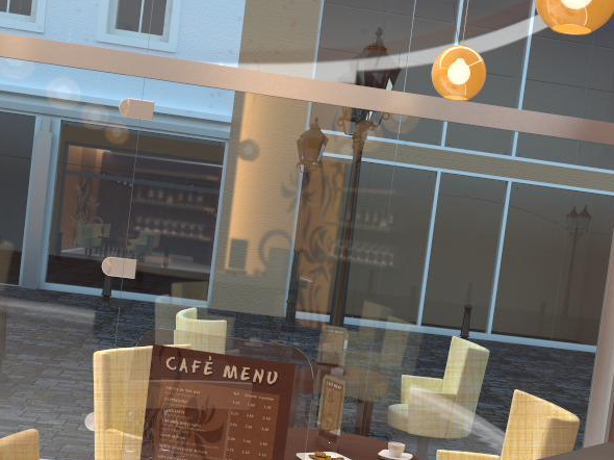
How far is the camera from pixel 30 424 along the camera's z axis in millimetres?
5872

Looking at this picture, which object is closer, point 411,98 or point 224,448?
point 224,448

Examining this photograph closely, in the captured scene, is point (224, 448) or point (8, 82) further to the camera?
point (8, 82)

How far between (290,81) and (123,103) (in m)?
1.06

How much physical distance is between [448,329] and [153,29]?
2.68 meters

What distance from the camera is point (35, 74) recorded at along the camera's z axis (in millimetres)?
5862

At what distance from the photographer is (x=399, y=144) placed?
19.8ft

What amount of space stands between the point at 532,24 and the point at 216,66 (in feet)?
6.78

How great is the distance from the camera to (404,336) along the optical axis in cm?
603

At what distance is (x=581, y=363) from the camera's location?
6.12 metres

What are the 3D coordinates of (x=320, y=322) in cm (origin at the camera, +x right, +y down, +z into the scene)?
(9, 60, 599)

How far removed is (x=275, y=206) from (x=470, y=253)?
1.32 meters

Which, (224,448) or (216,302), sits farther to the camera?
(216,302)

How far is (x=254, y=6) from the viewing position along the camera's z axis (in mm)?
5954

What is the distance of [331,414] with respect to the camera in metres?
4.26

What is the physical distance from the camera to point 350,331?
6.01 meters

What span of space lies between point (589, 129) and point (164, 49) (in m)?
2.80

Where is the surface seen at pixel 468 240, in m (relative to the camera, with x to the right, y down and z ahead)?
(1.07, 0.07, 6.06)

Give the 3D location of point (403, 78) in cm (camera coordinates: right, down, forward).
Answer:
(62, -97, 602)

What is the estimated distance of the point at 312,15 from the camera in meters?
5.98

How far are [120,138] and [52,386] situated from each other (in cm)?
162
